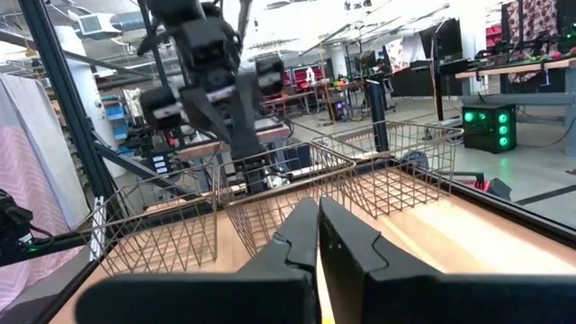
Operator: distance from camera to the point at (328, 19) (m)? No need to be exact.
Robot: I'd estimate 4.6 m.
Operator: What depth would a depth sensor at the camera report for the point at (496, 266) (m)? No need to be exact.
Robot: 0.4 m, roughly.
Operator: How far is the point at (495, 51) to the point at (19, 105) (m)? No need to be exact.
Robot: About 4.9 m apart.
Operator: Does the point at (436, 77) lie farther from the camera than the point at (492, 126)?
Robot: Yep.
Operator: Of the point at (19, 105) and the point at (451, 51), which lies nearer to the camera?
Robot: It looks like the point at (19, 105) is nearer.
